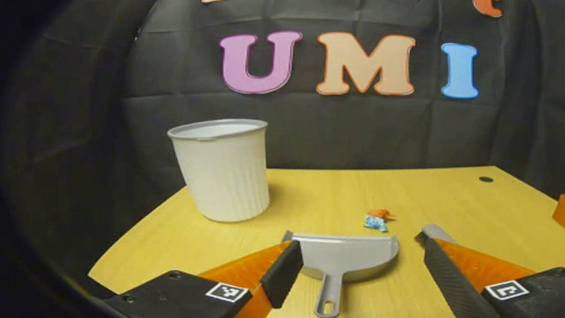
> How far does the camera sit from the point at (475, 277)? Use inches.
About 3 in
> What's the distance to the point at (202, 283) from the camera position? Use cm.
About 8 cm
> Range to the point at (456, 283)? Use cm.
About 7 cm
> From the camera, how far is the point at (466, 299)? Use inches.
About 2 in
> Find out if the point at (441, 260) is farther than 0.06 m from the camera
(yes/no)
Yes
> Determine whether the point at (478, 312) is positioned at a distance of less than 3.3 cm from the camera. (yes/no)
No
